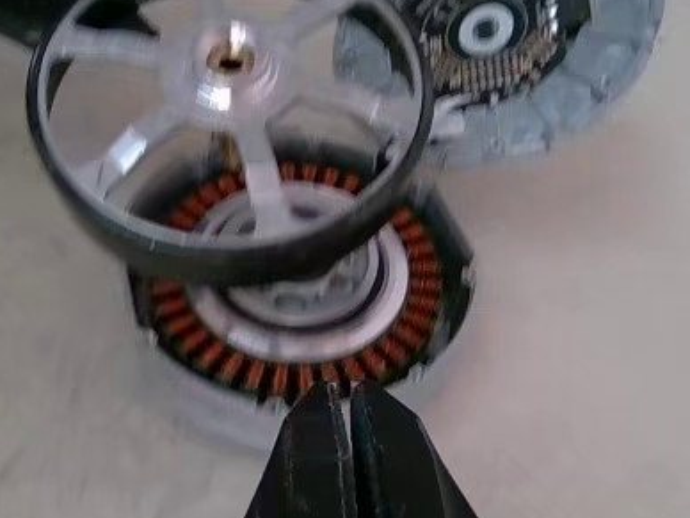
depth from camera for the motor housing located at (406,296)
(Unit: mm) Close to 176mm.
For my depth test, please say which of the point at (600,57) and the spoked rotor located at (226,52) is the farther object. That's the point at (600,57).
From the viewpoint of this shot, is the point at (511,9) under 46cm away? Yep
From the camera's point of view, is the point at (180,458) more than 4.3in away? Yep
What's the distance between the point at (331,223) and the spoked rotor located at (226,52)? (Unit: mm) About 41mm.
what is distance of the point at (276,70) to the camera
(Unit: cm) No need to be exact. 14cm from the camera.
